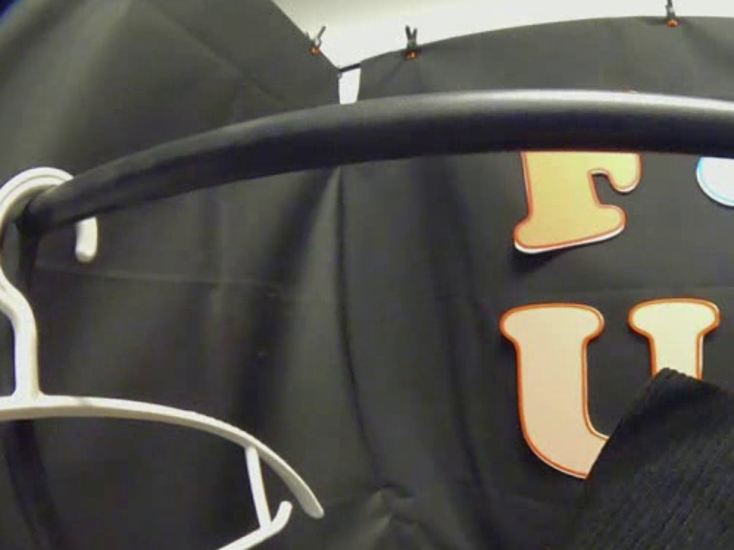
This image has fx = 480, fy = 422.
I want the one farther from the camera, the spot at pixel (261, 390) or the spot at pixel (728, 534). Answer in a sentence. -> I think the spot at pixel (261, 390).
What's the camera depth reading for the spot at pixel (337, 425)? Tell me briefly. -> Approximately 0.741 meters.
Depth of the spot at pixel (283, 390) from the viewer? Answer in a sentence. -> That's 0.695 meters.
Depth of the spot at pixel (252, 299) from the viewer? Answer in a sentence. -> Its depth is about 0.704 meters.
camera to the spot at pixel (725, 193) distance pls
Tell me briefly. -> Approximately 0.593 meters.
